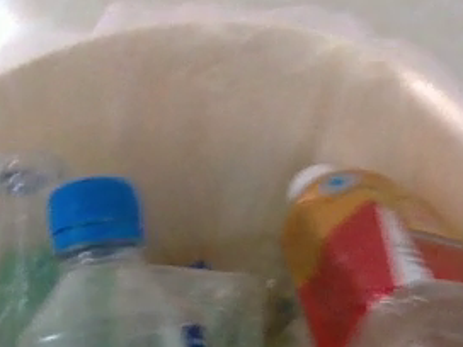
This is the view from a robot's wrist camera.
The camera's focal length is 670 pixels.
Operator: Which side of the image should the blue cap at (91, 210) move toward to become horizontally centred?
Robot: Right.
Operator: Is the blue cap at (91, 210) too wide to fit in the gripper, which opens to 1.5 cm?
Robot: Yep.
